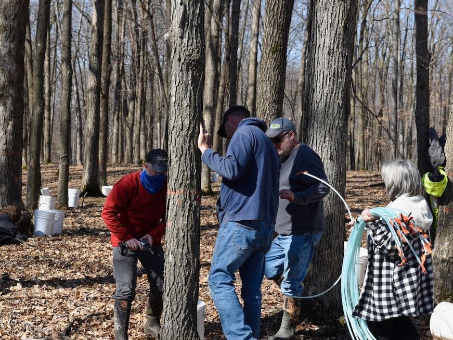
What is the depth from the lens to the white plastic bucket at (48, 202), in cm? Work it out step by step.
Opposite edges: (38, 202), (55, 202)
Actual size parallel to the image plane: about 33.6 cm
Size in pixels = 55 - 38 = 17 px
Focal length: about 530 px
Depth = focal length * actual size / size in pixels = 530 * 33.6 / 17 = 1047.5 cm
